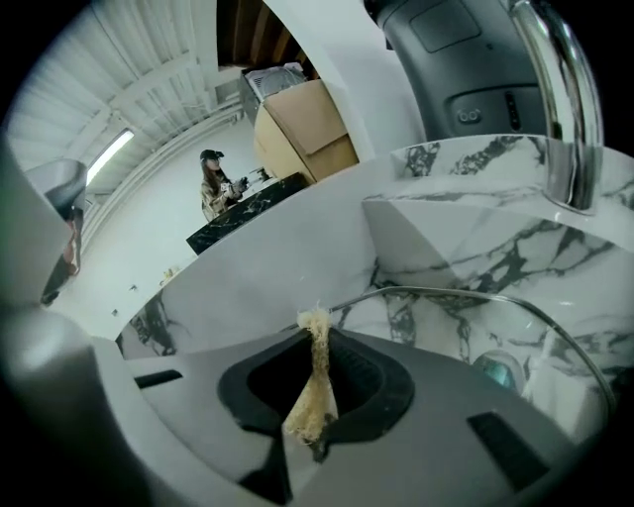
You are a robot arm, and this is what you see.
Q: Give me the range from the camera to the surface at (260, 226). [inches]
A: The camera is 5.1 inches from the surface at (260, 226).
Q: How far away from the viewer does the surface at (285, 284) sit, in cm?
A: That's 16.1 centimeters.
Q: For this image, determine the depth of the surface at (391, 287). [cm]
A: Looks like 20.4 centimeters.
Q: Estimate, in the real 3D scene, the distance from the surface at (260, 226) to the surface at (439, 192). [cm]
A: Approximately 16.4 centimeters.
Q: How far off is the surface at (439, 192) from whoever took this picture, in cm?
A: The surface at (439, 192) sits about 10.5 centimeters away.
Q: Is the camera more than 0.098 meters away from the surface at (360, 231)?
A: yes
